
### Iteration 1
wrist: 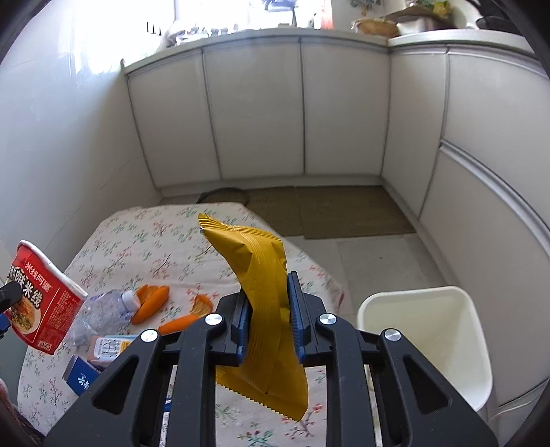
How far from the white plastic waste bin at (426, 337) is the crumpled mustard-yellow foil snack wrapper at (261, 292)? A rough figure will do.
I get 17 inches.
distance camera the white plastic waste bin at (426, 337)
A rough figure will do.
The camera is 12 inches from the white plastic waste bin at (426, 337).
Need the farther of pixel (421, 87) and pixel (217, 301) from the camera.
Pixel (421, 87).

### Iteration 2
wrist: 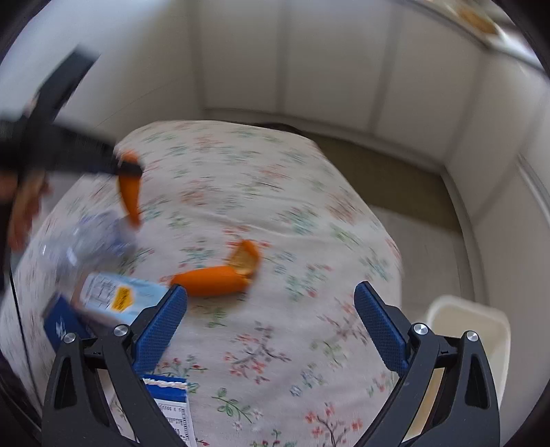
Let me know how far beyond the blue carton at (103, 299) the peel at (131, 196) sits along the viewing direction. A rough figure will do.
The peel at (131, 196) is 2 inches farther back.
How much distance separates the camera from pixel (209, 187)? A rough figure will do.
11 inches or so.
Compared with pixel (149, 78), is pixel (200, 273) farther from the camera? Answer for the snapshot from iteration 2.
No.

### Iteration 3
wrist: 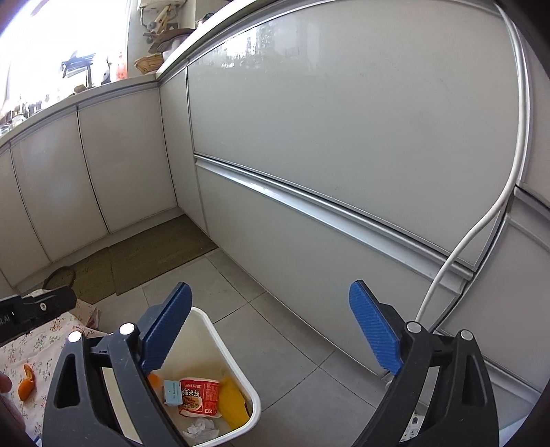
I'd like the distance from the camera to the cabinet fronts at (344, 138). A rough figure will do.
9 inches or so.

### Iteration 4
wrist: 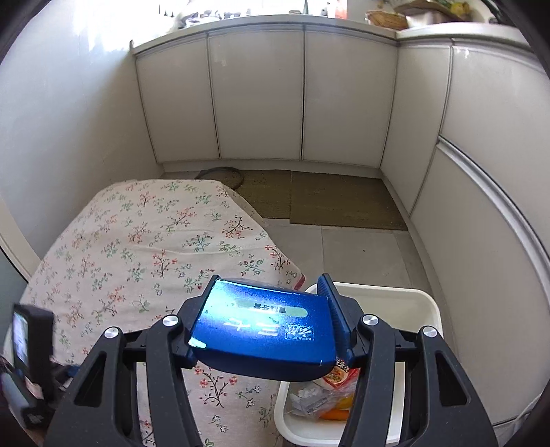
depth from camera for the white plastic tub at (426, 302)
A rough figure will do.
Around 10 inches.

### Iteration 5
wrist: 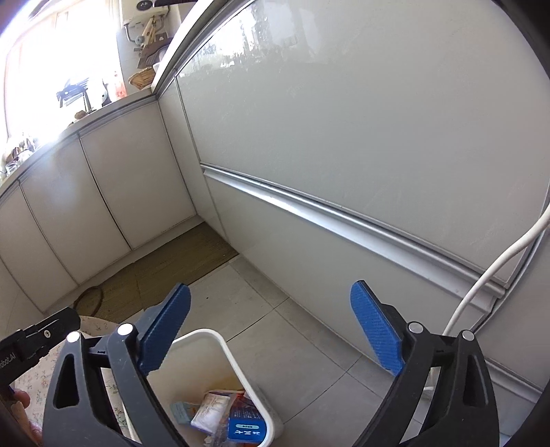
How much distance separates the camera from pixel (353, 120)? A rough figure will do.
Somewhere near 7 inches.
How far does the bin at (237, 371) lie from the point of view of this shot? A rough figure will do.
Somewhere near 10 inches.
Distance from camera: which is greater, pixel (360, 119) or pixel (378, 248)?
Looks like pixel (378, 248).
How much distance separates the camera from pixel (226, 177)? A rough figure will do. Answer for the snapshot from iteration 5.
20 inches from the camera.
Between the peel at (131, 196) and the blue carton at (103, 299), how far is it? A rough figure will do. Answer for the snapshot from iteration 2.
That's roughly 4 inches.

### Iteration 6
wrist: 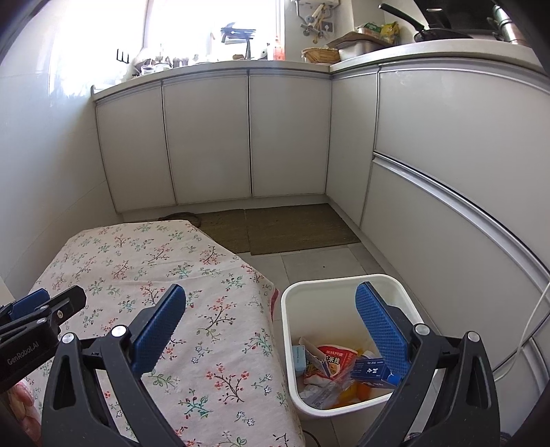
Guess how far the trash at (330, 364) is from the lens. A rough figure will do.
Roughly 14 inches.
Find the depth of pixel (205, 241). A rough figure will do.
Around 18 inches.
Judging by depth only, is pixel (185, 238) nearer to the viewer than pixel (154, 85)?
Yes.
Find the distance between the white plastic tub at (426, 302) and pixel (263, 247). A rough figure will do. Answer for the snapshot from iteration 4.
11 inches or so.
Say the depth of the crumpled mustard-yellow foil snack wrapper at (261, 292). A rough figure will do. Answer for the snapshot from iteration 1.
Its depth is about 4 inches.
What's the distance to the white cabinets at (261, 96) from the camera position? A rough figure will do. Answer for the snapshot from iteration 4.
The camera is 31 inches from the white cabinets at (261, 96).
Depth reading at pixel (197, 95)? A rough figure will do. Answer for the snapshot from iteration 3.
Estimated at 18 inches.
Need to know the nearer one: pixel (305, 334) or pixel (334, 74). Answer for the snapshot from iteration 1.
Pixel (305, 334) is closest.
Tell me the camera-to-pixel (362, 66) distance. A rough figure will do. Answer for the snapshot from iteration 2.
Estimated at 22 inches.
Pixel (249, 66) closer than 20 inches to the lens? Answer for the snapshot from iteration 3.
Yes.
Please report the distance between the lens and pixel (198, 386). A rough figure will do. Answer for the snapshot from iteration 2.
The camera is 5 inches from pixel (198, 386).
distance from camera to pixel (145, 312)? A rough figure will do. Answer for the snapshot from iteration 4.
Close to 10 inches.
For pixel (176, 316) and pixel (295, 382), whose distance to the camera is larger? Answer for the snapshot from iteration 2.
Pixel (295, 382) lies farther out.
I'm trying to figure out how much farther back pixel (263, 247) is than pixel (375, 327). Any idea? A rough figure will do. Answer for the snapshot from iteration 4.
Pixel (263, 247) sits 11 inches further back.
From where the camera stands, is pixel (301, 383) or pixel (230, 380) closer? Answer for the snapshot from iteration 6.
Pixel (230, 380) is closer.
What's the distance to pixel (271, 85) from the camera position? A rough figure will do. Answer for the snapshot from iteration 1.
I'd say 28 inches.
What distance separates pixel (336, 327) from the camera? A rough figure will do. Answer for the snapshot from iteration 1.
That's 3 inches.
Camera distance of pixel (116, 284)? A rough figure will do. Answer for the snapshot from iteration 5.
The camera is 33 inches from pixel (116, 284).
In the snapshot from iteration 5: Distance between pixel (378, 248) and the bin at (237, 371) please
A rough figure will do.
approx 10 inches
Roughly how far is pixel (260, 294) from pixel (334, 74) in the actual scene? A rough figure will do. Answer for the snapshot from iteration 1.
Roughly 36 inches.
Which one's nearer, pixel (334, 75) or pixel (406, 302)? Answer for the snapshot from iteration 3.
Pixel (334, 75) is in front.
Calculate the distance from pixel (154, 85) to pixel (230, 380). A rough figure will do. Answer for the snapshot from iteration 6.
Around 43 inches, point to point.
